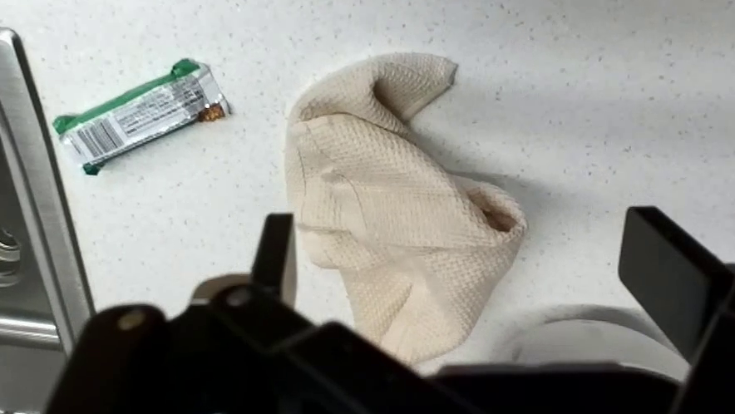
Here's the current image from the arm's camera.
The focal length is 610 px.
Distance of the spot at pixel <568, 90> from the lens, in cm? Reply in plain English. The spot at pixel <568, 90> appears at a camera distance of 41.8 centimetres.
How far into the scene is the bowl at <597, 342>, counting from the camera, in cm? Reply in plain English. In this image, the depth of the bowl at <597, 342> is roughly 50.0 centimetres.
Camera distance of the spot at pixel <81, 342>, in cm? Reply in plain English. The camera is separated from the spot at pixel <81, 342> by 10.2 centimetres.
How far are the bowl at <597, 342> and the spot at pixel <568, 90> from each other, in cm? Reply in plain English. A string stretched from the bowl at <597, 342> to the spot at pixel <568, 90> would measure 21.0 centimetres.
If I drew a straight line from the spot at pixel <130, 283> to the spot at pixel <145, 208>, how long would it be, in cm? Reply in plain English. Straight-line distance, the spot at pixel <130, 283> to the spot at pixel <145, 208>: 8.7 centimetres.
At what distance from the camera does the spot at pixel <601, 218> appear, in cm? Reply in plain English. The camera sees the spot at pixel <601, 218> at a depth of 46.7 centimetres.
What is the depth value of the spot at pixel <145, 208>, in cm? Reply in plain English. As far as I can tell, the spot at pixel <145, 208> is 50.3 centimetres from the camera.
